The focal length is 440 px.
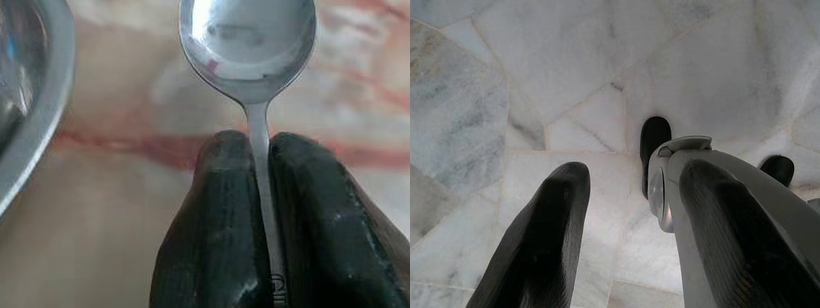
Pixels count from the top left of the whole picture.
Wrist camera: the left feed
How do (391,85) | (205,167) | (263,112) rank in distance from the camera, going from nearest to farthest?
(205,167) < (263,112) < (391,85)

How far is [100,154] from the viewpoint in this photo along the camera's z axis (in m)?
0.146

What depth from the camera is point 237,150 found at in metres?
0.086

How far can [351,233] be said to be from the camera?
0.063 metres

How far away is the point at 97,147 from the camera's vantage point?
0.486 ft

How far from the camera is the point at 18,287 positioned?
11.7cm

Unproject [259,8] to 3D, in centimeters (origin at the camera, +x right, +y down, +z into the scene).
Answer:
(1.6, -4.4, 12.9)

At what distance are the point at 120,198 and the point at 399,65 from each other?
116mm

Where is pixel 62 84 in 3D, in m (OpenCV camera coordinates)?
(-0.040, -0.020, 0.123)

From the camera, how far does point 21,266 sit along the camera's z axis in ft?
0.396

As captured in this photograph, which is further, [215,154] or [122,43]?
[122,43]

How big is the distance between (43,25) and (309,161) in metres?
0.100

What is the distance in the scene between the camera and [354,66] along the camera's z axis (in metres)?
0.167

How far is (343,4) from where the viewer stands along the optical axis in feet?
0.637

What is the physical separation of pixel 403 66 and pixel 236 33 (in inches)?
3.00

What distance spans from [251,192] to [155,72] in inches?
4.32

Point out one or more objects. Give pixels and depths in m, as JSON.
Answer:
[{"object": "small polished steel spoon", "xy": [247, 13], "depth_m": 0.129}]

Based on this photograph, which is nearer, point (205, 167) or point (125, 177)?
point (205, 167)
